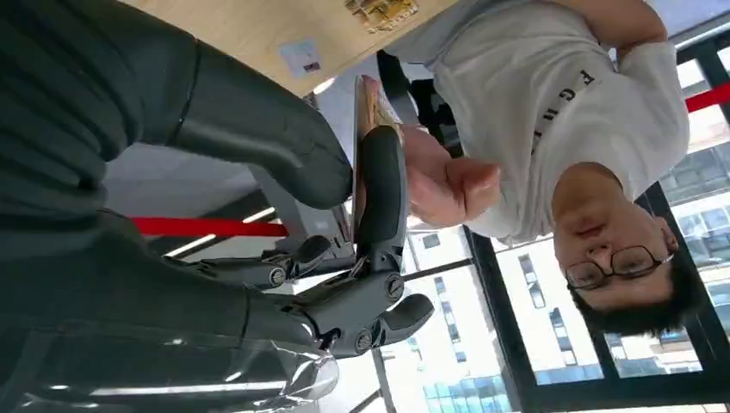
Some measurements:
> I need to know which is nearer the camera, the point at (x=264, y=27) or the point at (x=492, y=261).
The point at (x=264, y=27)
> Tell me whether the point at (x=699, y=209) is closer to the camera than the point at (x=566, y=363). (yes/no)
Yes
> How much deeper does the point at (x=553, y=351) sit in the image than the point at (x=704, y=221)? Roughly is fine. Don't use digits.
Fifty-two centimetres
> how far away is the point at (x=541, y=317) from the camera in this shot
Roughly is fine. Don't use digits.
Three hundred nine centimetres
